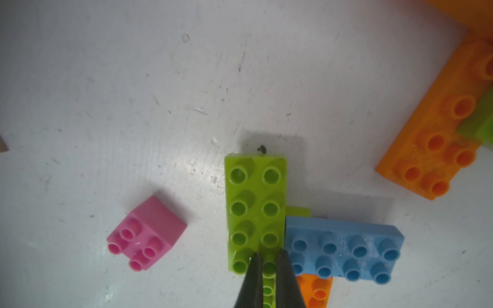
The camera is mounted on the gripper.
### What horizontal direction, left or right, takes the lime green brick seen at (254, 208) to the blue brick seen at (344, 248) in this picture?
right

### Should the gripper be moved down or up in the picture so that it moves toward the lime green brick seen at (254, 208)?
up

